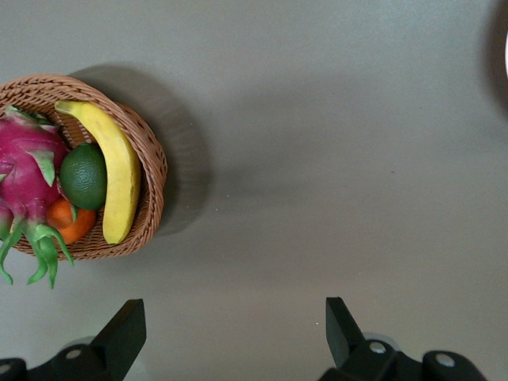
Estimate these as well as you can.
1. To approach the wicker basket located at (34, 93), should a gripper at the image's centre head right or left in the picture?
Left.
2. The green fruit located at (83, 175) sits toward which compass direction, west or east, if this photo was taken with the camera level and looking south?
East.
